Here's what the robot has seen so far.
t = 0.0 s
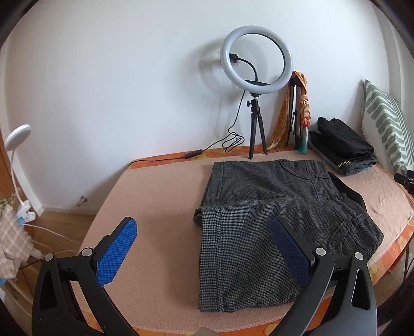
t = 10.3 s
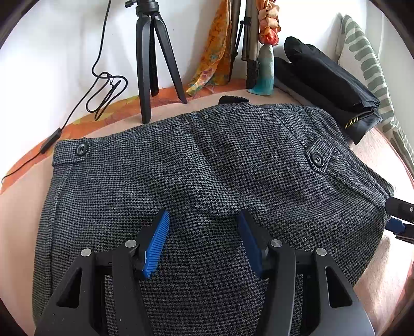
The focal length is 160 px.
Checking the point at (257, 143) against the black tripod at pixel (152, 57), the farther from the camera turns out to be the black tripod at pixel (152, 57).
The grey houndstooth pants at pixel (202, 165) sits 0.14 m from the camera.
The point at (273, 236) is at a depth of 0.10 m.
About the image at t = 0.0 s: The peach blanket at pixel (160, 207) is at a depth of 0.39 m.
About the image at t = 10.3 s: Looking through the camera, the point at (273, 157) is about 0.14 m away.
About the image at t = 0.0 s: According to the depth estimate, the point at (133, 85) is 0.51 m from the camera.
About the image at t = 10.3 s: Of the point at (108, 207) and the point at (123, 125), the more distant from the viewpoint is the point at (123, 125).
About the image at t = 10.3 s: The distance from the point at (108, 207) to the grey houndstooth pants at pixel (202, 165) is 0.09 m.
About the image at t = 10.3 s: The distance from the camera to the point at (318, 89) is 0.23 m.
